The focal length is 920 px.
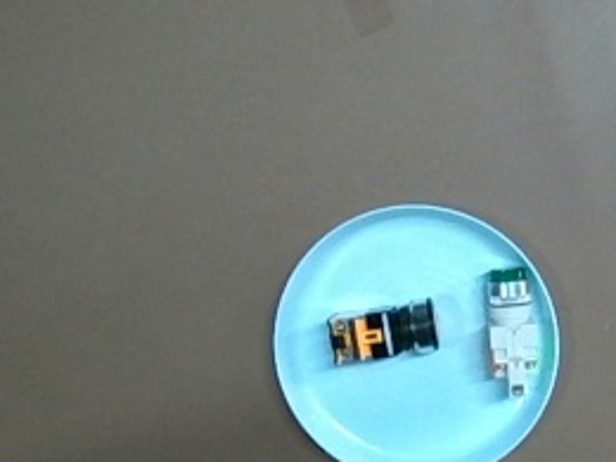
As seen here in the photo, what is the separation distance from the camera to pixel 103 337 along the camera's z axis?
0.638m

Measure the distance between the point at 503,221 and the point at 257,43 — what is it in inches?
7.39

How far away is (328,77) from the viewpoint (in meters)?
0.599

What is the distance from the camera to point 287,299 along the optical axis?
0.604 meters

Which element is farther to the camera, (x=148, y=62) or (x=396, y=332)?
(x=148, y=62)

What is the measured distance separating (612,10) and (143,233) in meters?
0.328

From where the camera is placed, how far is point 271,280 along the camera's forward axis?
61.4cm

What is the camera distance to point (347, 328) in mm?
582

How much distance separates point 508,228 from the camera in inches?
22.99

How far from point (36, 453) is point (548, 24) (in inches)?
17.34

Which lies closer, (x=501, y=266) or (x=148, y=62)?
(x=501, y=266)

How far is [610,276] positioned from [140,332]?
31.0 centimetres

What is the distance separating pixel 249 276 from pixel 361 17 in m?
0.176

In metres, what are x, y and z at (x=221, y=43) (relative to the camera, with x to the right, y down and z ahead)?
(-0.050, -0.113, 0.610)

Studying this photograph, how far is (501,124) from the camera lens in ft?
1.906

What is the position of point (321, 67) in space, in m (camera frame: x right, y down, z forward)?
(0.011, -0.100, 0.600)

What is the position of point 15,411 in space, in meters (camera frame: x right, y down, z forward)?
(-0.194, 0.123, 0.653)

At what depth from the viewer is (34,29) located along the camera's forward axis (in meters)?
0.631

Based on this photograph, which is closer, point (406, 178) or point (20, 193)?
point (406, 178)

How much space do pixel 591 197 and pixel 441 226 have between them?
97 millimetres

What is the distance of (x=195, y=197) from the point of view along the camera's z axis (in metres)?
0.620
